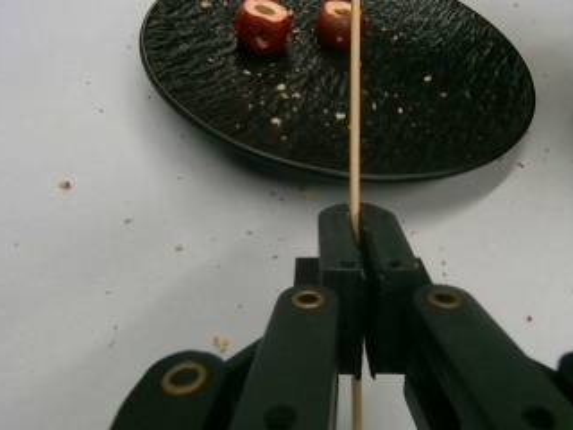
What is the depth value of pixel 95,104 (inches)? 7.7 inches
Tell me the distance from the viewpoint to the plate seen at 434,99. Answer in inches. 8.0 inches
Check whether the distance from the camera to pixel 285,206 exceeds 8.7 inches. Reply YES or NO. NO
How far into the scene is pixel 385,246, counting from the camera (inches)? 3.2 inches
please estimate depth for pixel 478,239
Answer in inches. 6.4 inches
Depth reading at pixel 382,167 (inches)? 6.1 inches
How far is pixel 9,158 from me, looking through this camera (inches)? 6.7 inches
